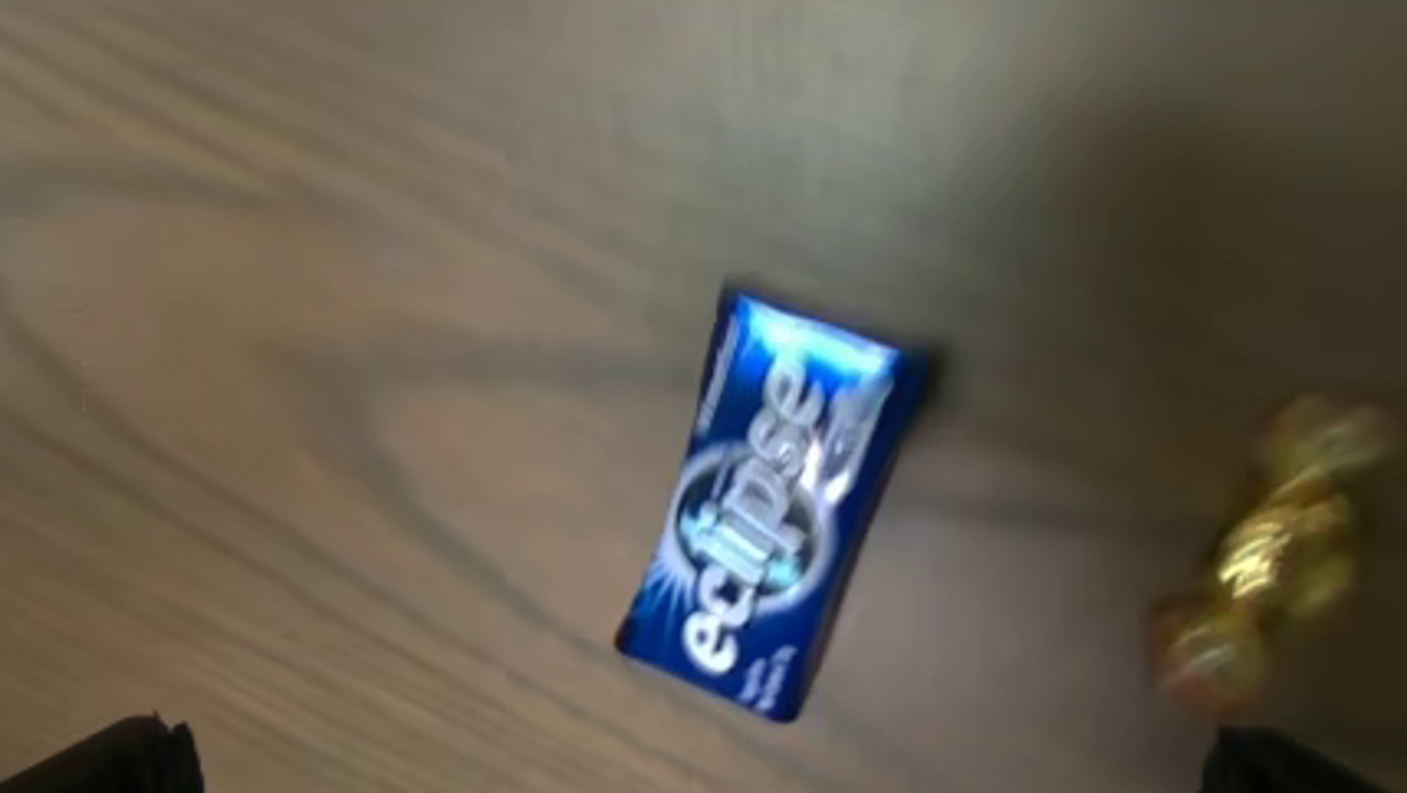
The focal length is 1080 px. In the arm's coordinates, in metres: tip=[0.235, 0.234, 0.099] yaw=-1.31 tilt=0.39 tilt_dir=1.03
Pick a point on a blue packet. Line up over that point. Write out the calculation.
Blue packet: at (774, 508)
Going straight down, the gripper lands at: (864, 473)
Error right in the picture ≈ -0.016 m
Error up in the picture ≈ -0.008 m
Picture right, in the arm's axes = (cos(yaw), sin(yaw)) = (cos(-1.31), sin(-1.31)) = (0.258, -0.966)
Picture up, in the arm's axes = (-sin(yaw), cos(yaw)) = (0.966, 0.258)
Move = error right × picture right + error up × picture up = -0.016 × (0.258, -0.966) + (-0.008) × (0.966, 0.258) = (-0.012, 0.013) m
Goal = tip + move = (0.235, 0.234) + (-0.012, 0.013) = (0.223, 0.247) m
Distance to move = √((-0.012)² + 0.013²) = 0.018 m
Lined up already (within 0.02 m)? 0.018 < 0.02, so yes
